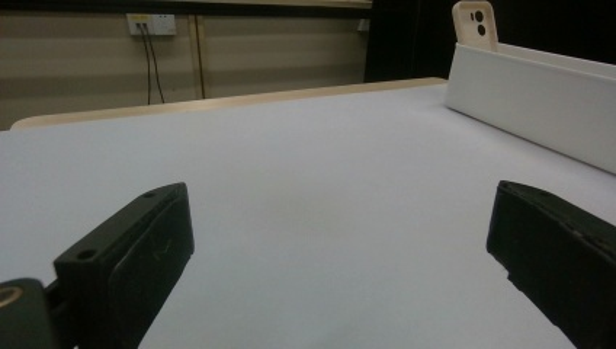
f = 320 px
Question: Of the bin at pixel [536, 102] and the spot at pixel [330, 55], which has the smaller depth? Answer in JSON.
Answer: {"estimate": "bin at pixel [536, 102]"}

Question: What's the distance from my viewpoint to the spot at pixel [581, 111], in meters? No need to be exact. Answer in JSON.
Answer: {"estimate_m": 0.35}

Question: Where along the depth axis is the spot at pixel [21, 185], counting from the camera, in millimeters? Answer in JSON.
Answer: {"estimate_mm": 260}

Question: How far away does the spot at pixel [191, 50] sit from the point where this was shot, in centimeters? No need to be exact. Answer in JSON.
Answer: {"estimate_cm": 139}

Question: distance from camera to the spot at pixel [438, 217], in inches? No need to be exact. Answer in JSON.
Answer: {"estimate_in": 10}

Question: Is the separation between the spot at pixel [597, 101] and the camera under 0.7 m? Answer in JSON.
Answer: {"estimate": true}

